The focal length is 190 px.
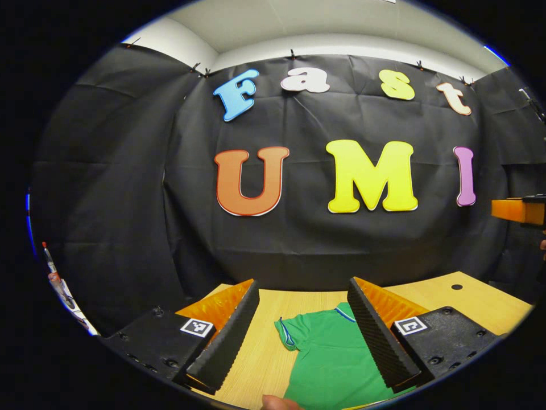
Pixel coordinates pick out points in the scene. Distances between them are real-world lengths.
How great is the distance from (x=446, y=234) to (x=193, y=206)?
39.35 inches

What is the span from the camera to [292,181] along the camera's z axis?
640 mm

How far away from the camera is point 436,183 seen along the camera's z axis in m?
0.457

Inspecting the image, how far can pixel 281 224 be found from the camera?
2.070ft

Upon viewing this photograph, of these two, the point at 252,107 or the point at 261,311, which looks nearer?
the point at 261,311

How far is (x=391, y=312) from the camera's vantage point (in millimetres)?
68

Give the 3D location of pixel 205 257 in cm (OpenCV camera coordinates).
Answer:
(-29.1, 23.9, 69.6)

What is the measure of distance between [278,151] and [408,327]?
683 millimetres

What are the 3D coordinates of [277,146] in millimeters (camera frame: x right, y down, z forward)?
(12, -256, 672)

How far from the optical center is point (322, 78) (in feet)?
2.074

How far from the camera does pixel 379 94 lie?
55.1 cm

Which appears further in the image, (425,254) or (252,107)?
(252,107)

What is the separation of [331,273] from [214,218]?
0.500 m

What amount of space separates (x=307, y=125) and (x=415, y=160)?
44.5 cm

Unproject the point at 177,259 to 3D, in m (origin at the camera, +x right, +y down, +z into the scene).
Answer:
(-0.435, 0.264, 0.694)

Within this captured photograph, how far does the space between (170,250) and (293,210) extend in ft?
1.857

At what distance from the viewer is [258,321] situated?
1.388ft

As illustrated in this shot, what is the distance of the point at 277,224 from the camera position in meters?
0.634

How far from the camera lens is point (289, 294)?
57.9cm

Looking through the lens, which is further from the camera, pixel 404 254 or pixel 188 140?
pixel 188 140

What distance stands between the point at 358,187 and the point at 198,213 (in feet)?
1.991
